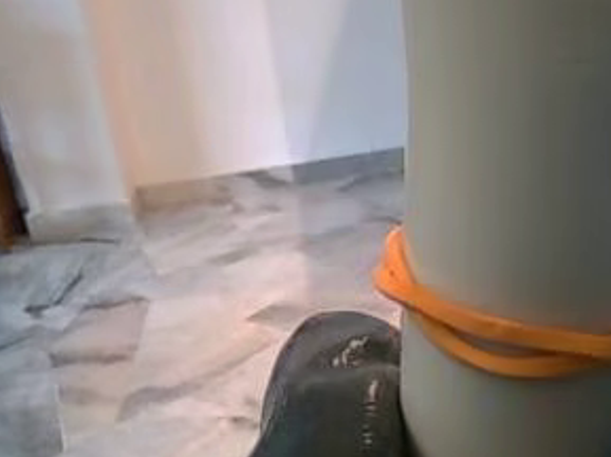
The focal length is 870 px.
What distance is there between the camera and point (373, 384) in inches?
3.01

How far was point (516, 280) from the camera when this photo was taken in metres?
0.060

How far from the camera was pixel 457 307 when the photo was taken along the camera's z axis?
0.062 meters

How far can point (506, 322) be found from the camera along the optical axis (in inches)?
2.39

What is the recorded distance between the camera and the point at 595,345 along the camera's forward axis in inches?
2.40

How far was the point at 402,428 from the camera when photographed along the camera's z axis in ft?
0.241

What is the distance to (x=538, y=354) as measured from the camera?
62 mm

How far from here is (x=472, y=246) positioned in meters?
0.061
